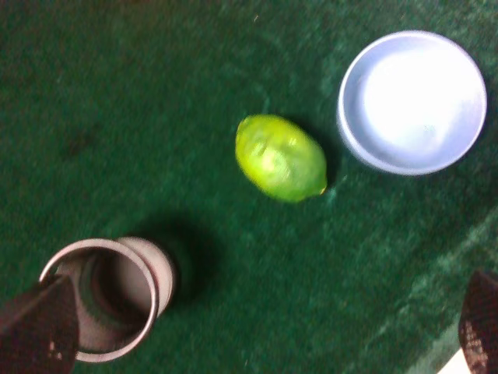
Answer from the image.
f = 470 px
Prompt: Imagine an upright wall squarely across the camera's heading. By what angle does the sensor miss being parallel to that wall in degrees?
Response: 87°

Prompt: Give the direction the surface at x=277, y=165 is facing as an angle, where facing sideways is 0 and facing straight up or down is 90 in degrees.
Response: 80°

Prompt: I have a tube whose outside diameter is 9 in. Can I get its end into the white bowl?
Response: No

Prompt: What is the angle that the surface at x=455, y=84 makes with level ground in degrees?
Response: 76°

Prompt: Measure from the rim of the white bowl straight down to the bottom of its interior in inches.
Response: 2 in

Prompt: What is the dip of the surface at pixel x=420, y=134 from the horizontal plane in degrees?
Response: 6°

